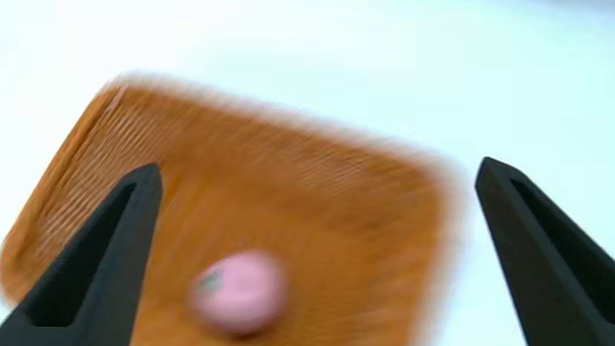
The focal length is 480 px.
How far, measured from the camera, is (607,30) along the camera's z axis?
1.559ft

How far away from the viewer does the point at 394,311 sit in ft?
1.034

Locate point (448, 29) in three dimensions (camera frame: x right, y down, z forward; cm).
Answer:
(13.7, -14.0, 48.9)

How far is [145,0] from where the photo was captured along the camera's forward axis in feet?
1.776

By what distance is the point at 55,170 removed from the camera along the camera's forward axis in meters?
0.334

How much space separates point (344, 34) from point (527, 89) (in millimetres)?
179

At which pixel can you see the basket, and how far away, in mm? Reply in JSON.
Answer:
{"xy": [348, 223], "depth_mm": 382}

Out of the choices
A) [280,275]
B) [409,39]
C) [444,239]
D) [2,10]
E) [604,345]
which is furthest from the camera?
[2,10]

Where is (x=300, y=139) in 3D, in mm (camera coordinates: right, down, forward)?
(-6, -24, 352)

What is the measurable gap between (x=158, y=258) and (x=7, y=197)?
6.66 inches

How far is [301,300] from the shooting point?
36.3 cm

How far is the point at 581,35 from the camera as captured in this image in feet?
1.557

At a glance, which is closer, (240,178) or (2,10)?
(240,178)

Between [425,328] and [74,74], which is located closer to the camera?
[425,328]

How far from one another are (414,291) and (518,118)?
0.693 ft

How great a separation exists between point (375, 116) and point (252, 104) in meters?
0.115

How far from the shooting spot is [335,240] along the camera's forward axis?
1.272 feet

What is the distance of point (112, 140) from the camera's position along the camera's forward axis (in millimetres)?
379
